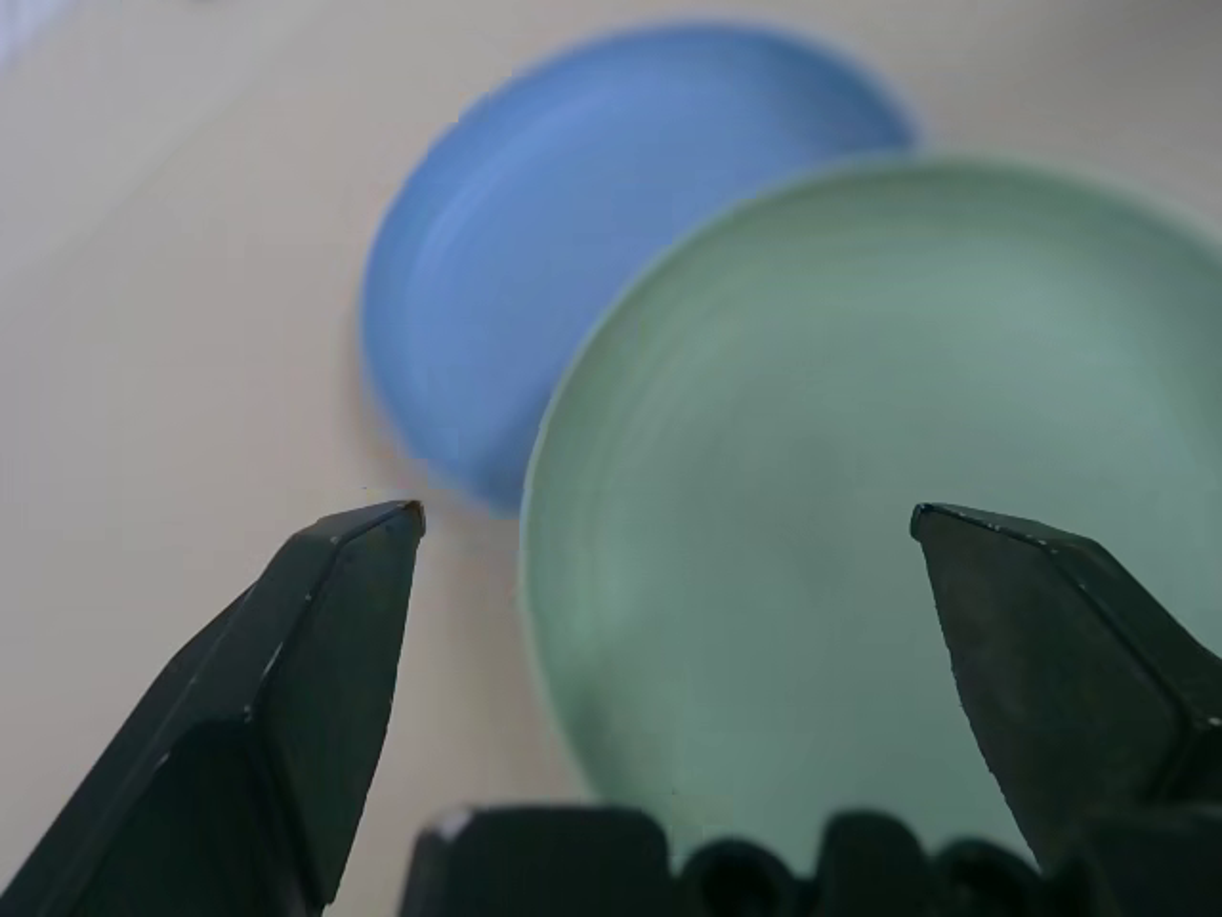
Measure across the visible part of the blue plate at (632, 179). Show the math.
True span ≈ 17.9 cm
Endpoints: (384, 407), (790, 36)
Apparent span = √((790 − 384)² + (407 − 36)²) = 550 px
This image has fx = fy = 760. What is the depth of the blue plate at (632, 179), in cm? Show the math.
Distance from the camera = focal length × true span ÷ apparent span = 760 × 17.9 ÷ 550 = 24.7 cm
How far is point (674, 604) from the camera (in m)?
0.186
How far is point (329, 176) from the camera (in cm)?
31.8
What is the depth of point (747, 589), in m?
0.185
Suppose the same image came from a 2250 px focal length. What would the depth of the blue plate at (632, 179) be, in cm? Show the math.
Distance from the camera = focal length × true span ÷ apparent span = 2250 × 17.9 ÷ 550 = 73.2 cm
